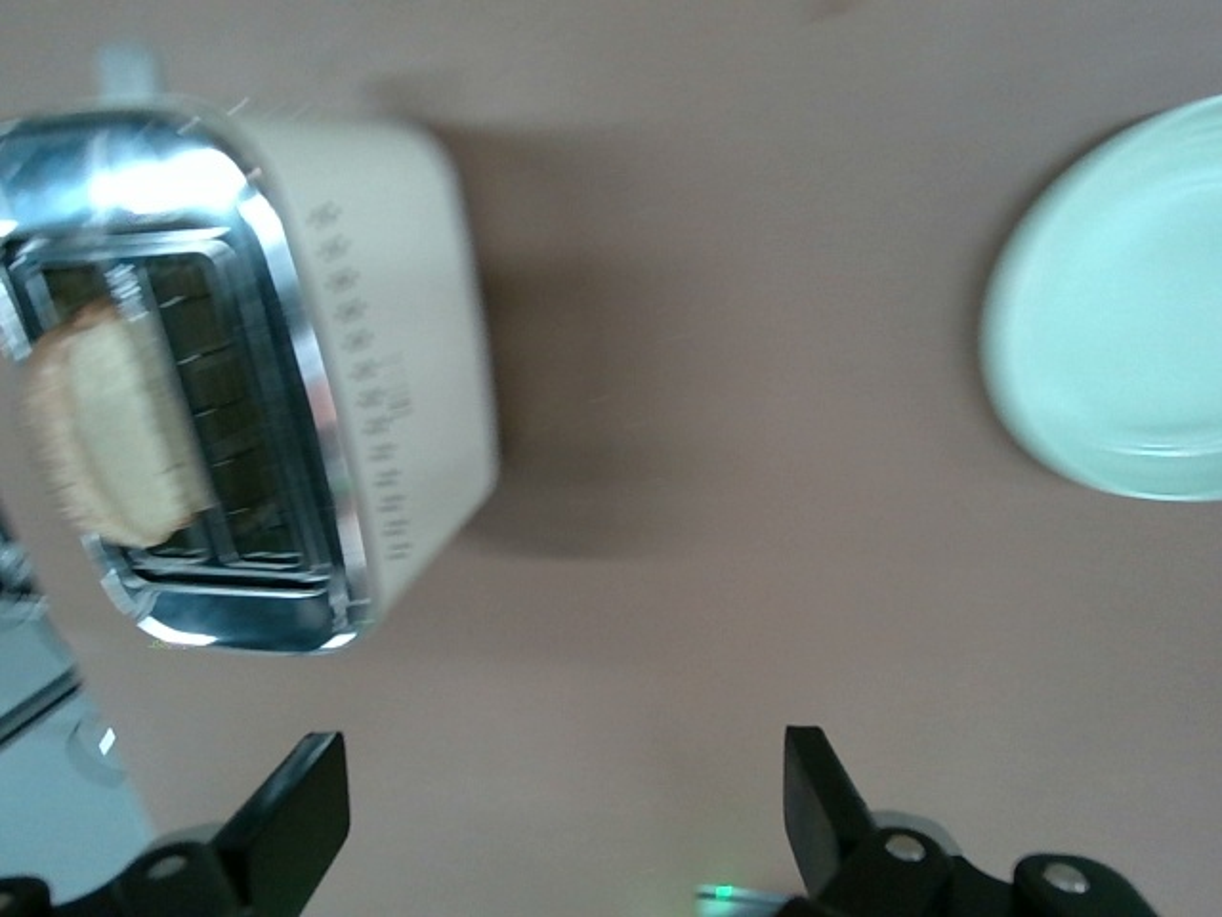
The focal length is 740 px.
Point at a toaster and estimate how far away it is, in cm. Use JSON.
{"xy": [287, 262], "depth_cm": 28.5}
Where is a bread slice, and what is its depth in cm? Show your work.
Location: (125, 476)
Opposite edges: (74, 317), (146, 544)
Span in the image = sqrt((146 - 74)**2 + (544 - 317)**2) = 238 px
Actual span ~ 9.7 cm
Depth = focal length * actual span / span in the image = 740 * 9.7 / 238 = 30.2 cm
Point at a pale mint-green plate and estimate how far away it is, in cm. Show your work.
Location: (1100, 333)
Opposite edges: (1101, 148), (1101, 488)
Span in the image = 488 - 148 = 340 px
Actual span ~ 17.6 cm
Depth = focal length * actual span / span in the image = 740 * 17.6 / 340 = 38.3 cm
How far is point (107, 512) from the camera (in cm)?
29.8
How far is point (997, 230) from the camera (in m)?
0.38
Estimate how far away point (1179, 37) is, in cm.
33.9
